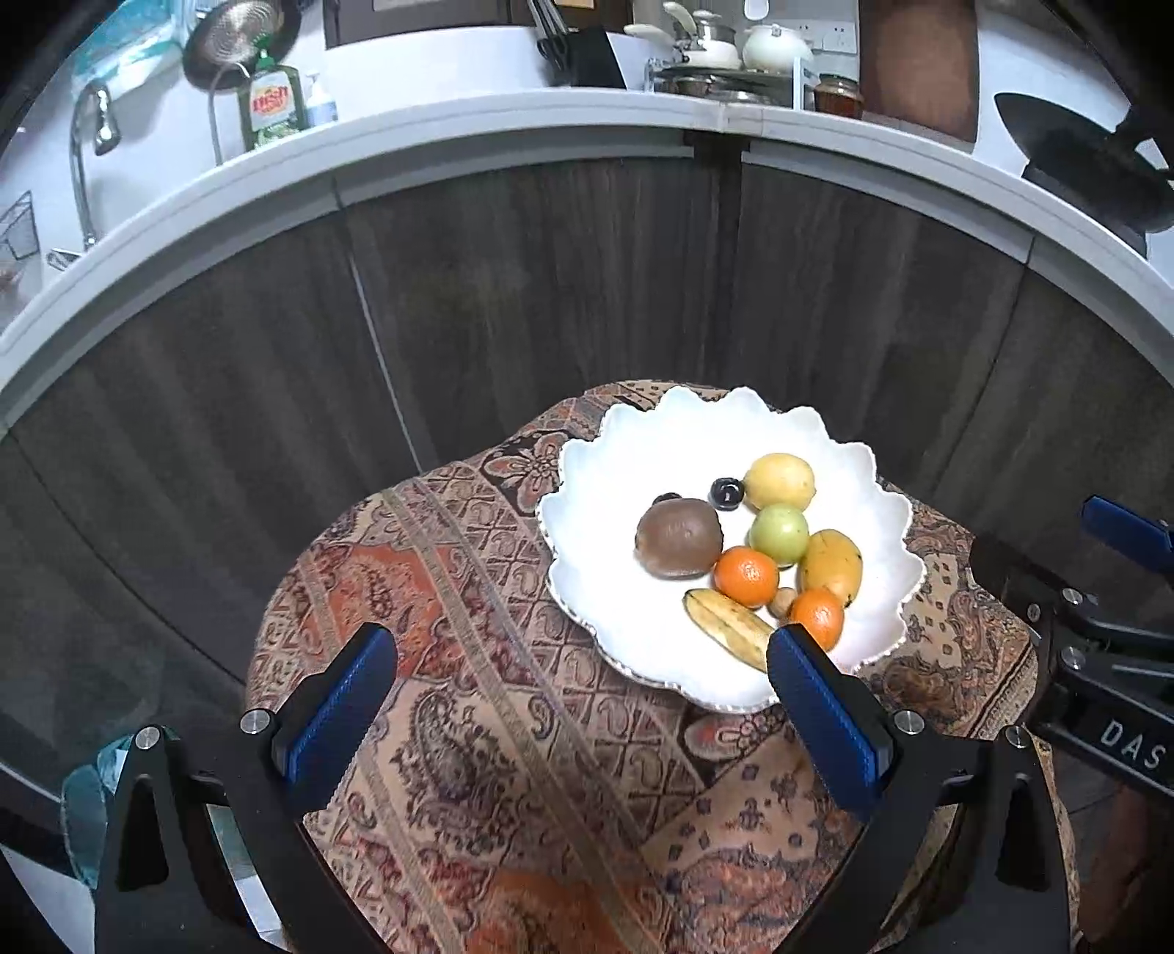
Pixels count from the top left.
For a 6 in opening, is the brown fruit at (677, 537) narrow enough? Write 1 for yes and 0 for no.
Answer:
1
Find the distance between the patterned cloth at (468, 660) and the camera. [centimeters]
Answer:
29.6 cm
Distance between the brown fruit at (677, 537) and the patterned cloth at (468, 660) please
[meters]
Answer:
0.170 m
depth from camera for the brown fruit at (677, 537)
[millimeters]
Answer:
308 mm
